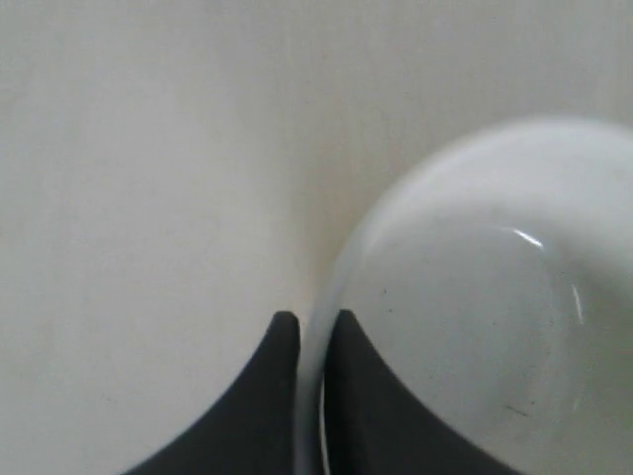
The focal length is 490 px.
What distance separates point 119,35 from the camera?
5.14 inches

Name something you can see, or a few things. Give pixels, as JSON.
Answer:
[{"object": "small glossy white bowl", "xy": [475, 298]}]

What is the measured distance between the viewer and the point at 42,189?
12.4cm

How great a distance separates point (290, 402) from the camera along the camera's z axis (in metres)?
0.078

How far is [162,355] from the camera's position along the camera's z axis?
0.425ft

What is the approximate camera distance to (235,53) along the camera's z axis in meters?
0.138

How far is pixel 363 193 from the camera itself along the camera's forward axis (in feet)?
0.476

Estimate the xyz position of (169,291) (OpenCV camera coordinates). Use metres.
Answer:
(-0.039, 0.020, 0.131)

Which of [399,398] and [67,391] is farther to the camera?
[67,391]

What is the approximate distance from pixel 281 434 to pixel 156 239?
7.7cm

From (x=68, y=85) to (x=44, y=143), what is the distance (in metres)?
0.016

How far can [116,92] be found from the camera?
13.0 centimetres

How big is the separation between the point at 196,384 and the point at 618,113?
0.171m

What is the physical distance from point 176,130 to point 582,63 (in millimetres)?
143

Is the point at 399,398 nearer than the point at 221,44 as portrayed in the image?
Yes

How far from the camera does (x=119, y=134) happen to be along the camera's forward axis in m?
0.129

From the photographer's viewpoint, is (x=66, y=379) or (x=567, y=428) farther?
(x=567, y=428)

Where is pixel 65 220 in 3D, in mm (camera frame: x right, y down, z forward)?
(-64, 1, 125)
